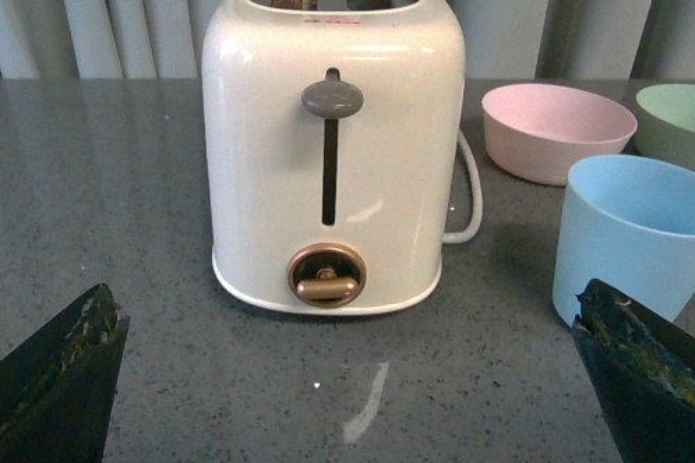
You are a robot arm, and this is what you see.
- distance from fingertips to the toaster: 12.5 cm
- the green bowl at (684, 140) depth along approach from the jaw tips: 29.7 cm
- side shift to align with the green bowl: right: 29.2 cm
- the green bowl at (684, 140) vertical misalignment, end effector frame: down: 11.9 cm
